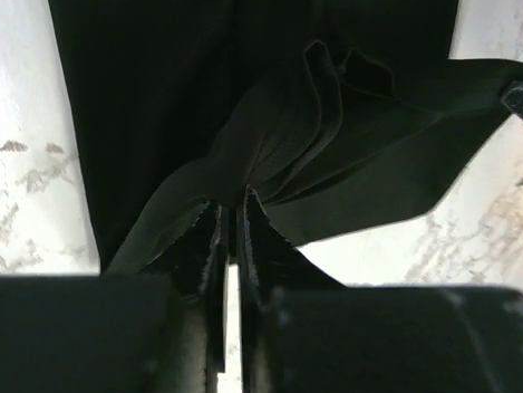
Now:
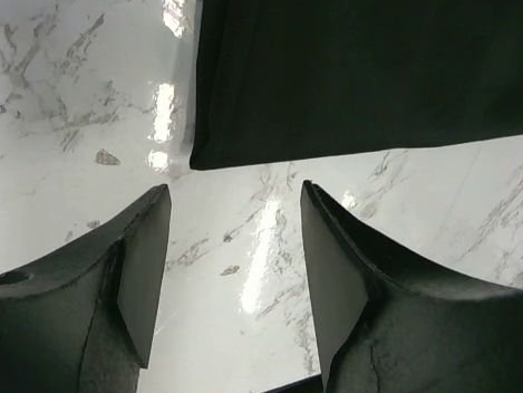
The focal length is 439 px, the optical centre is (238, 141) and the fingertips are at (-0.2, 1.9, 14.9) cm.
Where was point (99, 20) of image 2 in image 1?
[15, 208]
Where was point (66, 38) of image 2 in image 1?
out of view
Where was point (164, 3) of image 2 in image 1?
[58, 190]
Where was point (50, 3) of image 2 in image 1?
out of view
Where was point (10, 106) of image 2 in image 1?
out of view
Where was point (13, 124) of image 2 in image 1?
out of view
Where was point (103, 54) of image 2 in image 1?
[22, 225]
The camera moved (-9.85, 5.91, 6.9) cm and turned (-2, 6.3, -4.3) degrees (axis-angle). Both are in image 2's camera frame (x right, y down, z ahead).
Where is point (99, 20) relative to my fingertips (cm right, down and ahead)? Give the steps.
Match in image 1: (15, 208)
Lens distortion: small
Without the rotation = (15, 208) rotated by (2, -6.3, 4.3) degrees = (-53, 177)
Shift in y = 177 - 20 = 157 px
Pixels from centre = 177 - 141 = 36 px
Depth = (focal length × move down - pixels from centre × move ahead) / shift = (439 × 5.91 - 36 × 6.9) / 157 = (2594.49 - 248.4) / 157 = 2346.09 / 157 = 14.9 cm
Right of the camera = (x - centre x) × depth / focal length = (99 - 238) × 14.9 / 439 = -4.7 cm
Down from the camera = (y - centre y) × depth / focal length = (20 - 141) × 14.9 / 439 = -4.1 cm
Offset = (right, down, depth) - fingertips = (-4.7, -4.1, 14.9) - (-0.2, 1.9, 14.9) = (-4.5, -6.0, 0.0) cm
Is that point where the fingertips would close? no
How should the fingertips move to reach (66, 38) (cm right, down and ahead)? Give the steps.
Match in image 1: out of view, so can't triangulate
Depth ≈ 14.8 cm
Right of the camera = (x - centre x) × depth / focal length = (66 - 238) × 14.8 / 439 = -5.8 cm
Down from the camera = (y - centre y) × depth / focal length = (38 - 141) × 14.8 / 439 = -3.5 cm
Offset = (right, down, depth) - fingertips = (-5.8, -3.5, 14.8) - (-0.2, 1.9, 14.9) = (-5.6, -5.4, -0.1) cm
Is that point where the fingertips would close? no
